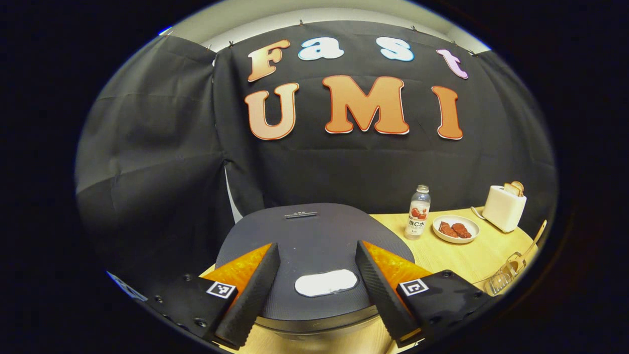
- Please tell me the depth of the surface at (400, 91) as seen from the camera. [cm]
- Close to 54.5 cm.
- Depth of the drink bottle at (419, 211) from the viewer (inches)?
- 15.8 in.
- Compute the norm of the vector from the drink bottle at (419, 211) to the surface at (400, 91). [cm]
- Somewhere around 57.2 cm.
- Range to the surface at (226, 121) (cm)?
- About 79.6 cm from the camera.
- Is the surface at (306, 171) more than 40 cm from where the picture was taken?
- Yes.
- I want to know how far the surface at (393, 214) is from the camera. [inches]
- 24.9 in or so.
